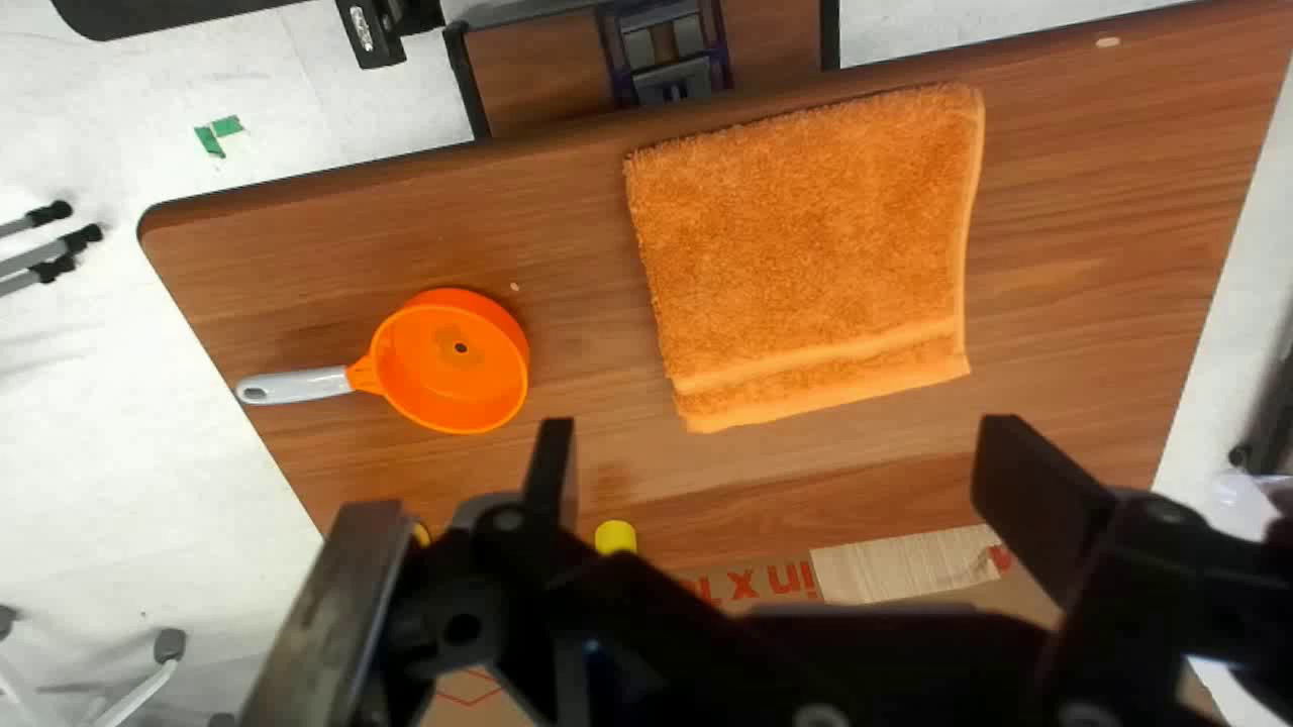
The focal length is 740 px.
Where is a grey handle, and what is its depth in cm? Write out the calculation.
Location: (294, 386)
Edges: (235, 393), (349, 380)
Span in pixels = sqrt((349 - 235)^2 + (393 - 380)^2) = 115 px
Real span ≈ 7.1 cm
Distance = focal length * real span / span in pixels = 740 * 7.1 / 115 = 45.7 cm
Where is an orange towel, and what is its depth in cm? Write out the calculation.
Location: (809, 243)
Edges: (649, 296), (969, 225)
Span in pixels = sqrt((969 - 649)^2 + (296 - 225)^2) = 328 px
Real span ≈ 18.0 cm
Distance = focal length * real span / span in pixels = 740 * 18.0 / 328 = 40.6 cm
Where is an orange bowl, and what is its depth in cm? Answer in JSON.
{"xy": [455, 379], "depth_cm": 46.1}
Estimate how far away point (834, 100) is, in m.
0.371
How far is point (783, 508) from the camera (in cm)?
55.6
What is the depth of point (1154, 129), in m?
0.392
